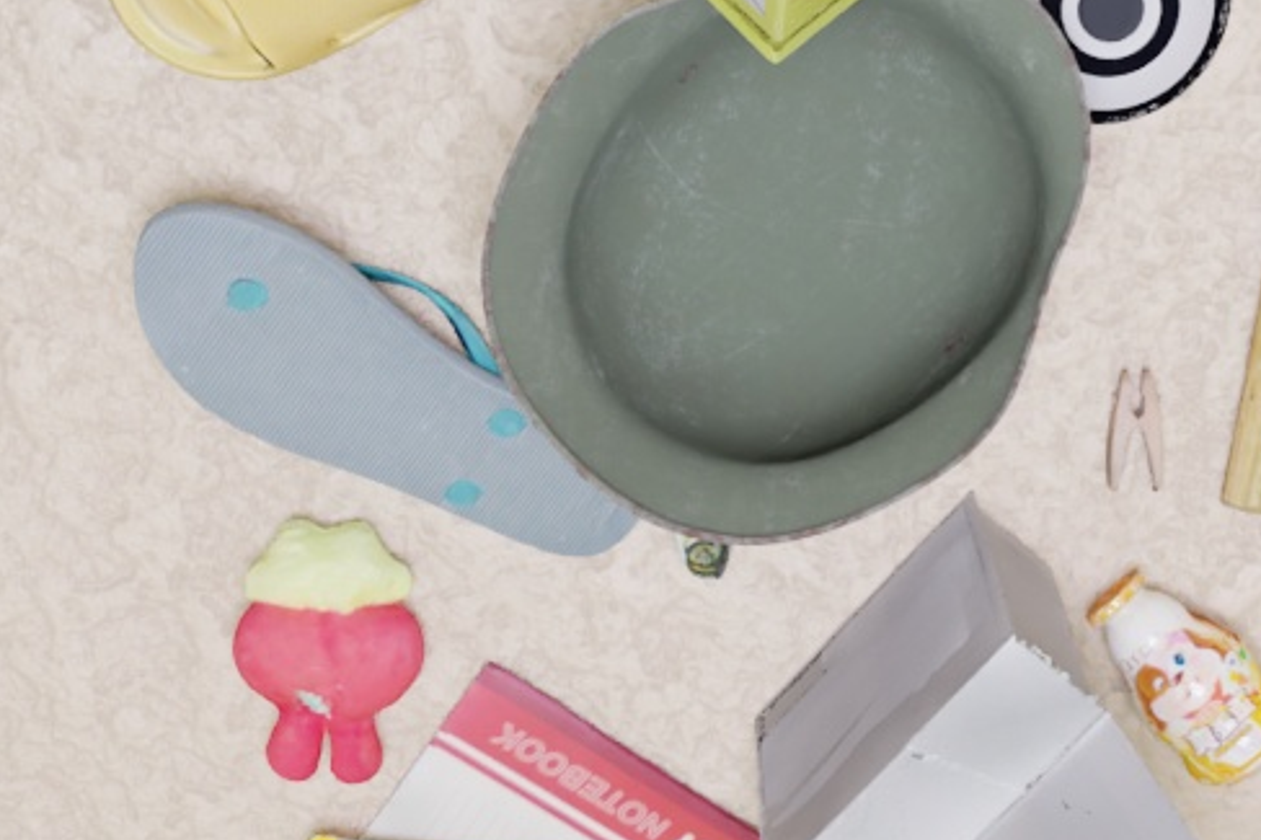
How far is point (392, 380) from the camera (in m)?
1.088
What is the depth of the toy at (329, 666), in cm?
114.7
